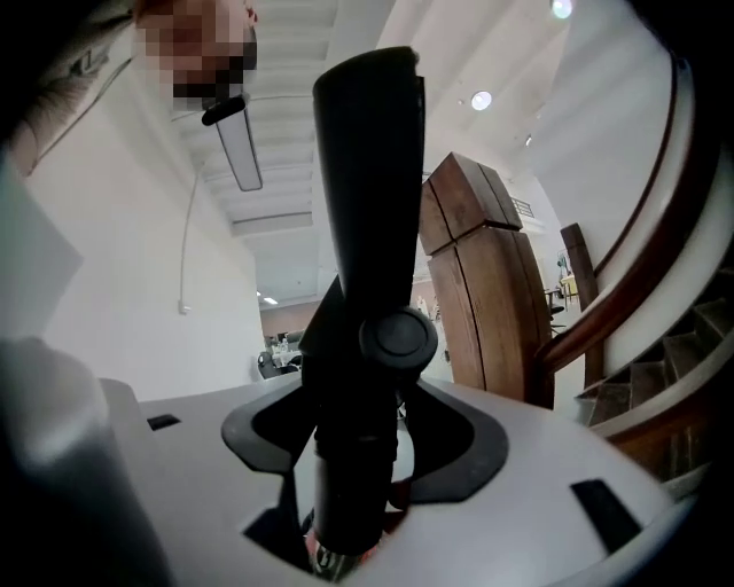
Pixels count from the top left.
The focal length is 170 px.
Input: How much distance separates the camera from the spot at (320, 195)?
A. 8.89 m B. 3.05 m C. 1.79 m D. 5.21 m
Output: C. 1.79 m
Input: Where along the depth axis is the spot at (239, 330), counting from the camera?
A. 1.25 m B. 2.65 m C. 3.87 m D. 1.82 m
Output: D. 1.82 m
Input: Is the spot at (302, 211) located more distant from the camera compared to the spot at (298, 189)?
A. Yes B. No
Output: A. Yes
Input: So how far is the spot at (239, 330) from the spot at (237, 249)?
A. 2.71 m B. 1.77 m C. 0.75 m D. 1.15 m
Output: D. 1.15 m
Input: The spot at (237, 249) — depth?
A. 0.78 m B. 0.48 m C. 1.29 m D. 2.11 m
Output: D. 2.11 m
Input: Report the depth value at the spot at (287, 226).
A. 2.17 m B. 0.91 m C. 1.40 m D. 3.36 m
Output: A. 2.17 m
